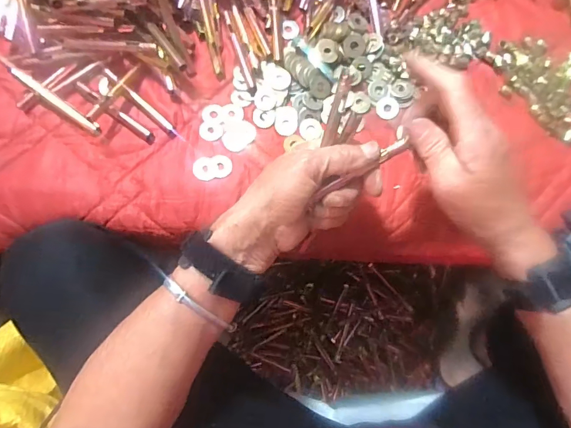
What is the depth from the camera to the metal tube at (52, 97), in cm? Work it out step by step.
Edges: (8, 69), (98, 135)
Actual size parallel to the image plane ≈ 10.7 cm
Size in the image = √((98 − 8)² + (135 − 69)²) = 112 px
Focal length ≈ 410 px
Distance from the camera = focal length × actual size ÷ size in the image = 410 × 10.7 ÷ 112 = 39.2 cm
